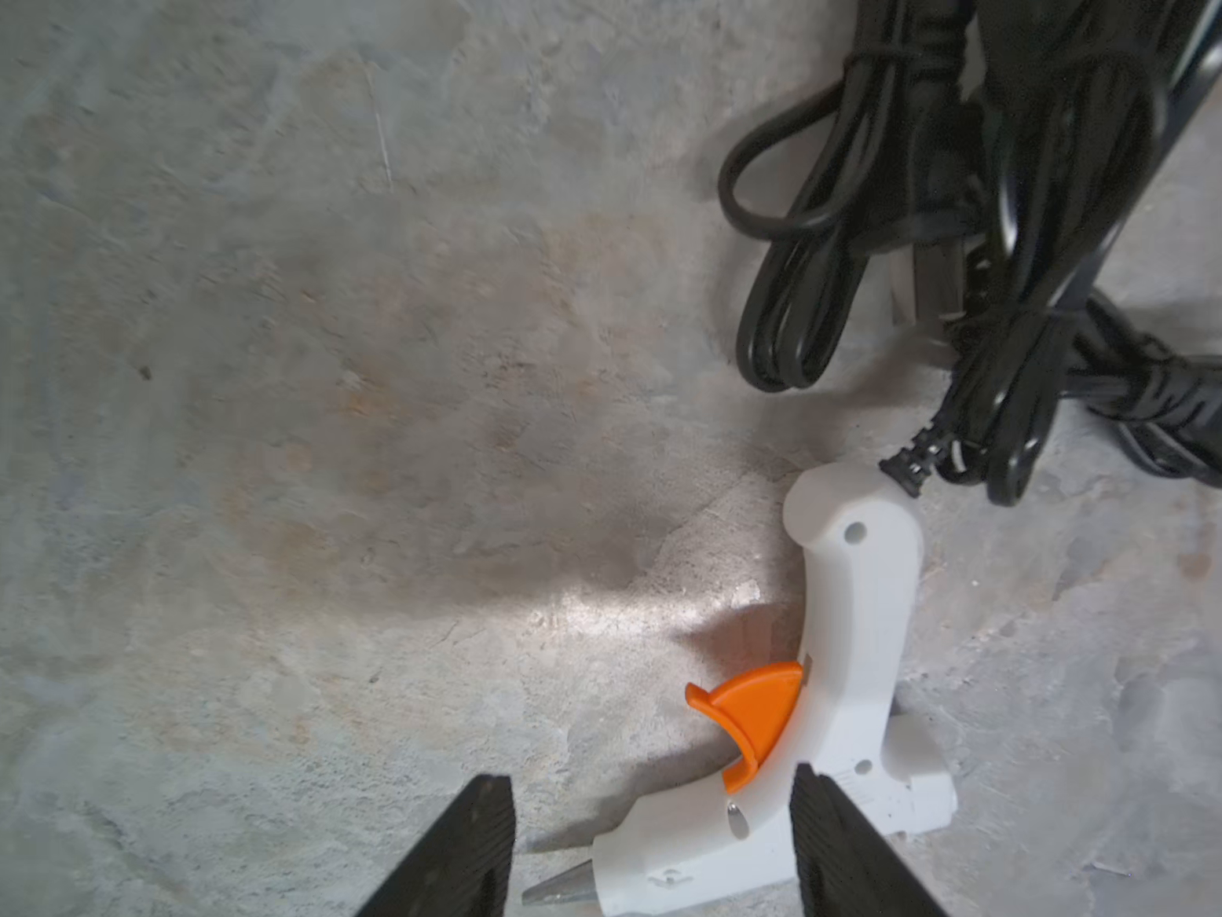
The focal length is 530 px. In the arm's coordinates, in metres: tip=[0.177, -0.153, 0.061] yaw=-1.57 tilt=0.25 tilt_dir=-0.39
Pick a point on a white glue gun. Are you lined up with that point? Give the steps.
White glue gun: at (843, 654)
Where the gripper would land: (637, 636)
Offset right in the image ~ 0.048 m
Offset up in the image ~ 0.006 m, after correcting for the viewing angle (in raw pixels, the point is below the landing spot)
Image right, in the arm's axes = (cos(yaw), sin(yaw)) = (cos(-1.57), sin(-1.57)) = (0.001, -1.000)
Image up, in the arm's axes = (-sin(yaw), cos(yaw)) = (1.000, 0.001)
Move = offset right * image right + offset up * image up = 0.048 * (0.001, -1.000) + 0.006 * (1.000, 0.001) = (0.006, -0.048) m
Target = tip + move = (0.177, -0.153) + (0.006, -0.048) = (0.183, -0.201) m
Length of the move = sqrt(0.006**2 + (-0.048)**2) = 0.048 m
Lined up (within 0.02 m)? 0.048 >= 0.02, so no
